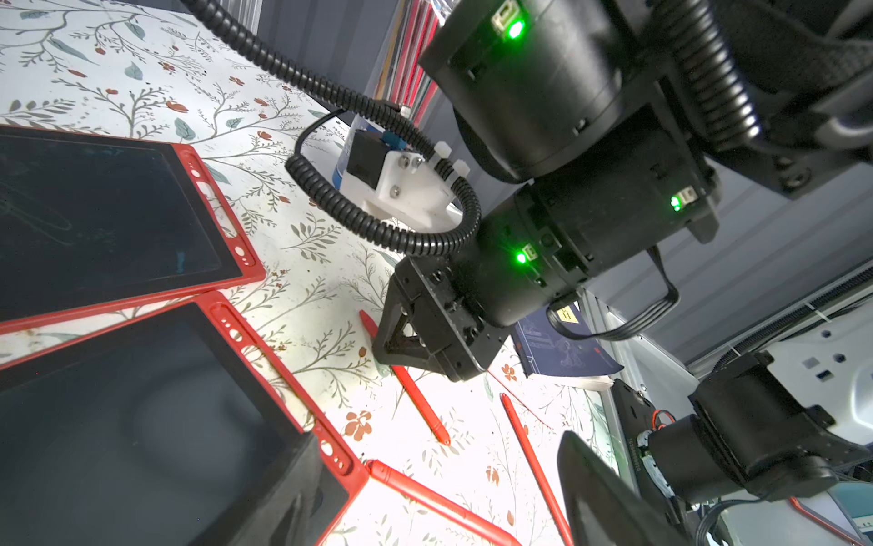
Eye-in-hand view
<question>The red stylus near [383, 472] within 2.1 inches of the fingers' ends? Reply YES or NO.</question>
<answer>NO</answer>
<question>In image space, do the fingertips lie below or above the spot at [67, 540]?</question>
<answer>above</answer>
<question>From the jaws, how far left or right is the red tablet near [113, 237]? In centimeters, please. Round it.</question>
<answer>left 19 centimeters</answer>
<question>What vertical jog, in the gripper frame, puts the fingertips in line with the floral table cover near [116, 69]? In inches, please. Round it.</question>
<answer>up 5 inches</answer>
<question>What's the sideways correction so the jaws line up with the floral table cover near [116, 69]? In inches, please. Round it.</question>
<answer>left 11 inches</answer>
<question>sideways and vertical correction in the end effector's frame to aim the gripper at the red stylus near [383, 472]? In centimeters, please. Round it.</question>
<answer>left 3 centimeters, then down 9 centimeters</answer>
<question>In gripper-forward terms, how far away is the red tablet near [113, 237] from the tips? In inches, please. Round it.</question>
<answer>~4 inches</answer>
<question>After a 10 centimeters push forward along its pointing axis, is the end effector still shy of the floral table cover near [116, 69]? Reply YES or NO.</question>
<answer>YES</answer>
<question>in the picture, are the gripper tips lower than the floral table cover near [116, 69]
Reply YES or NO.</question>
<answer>YES</answer>
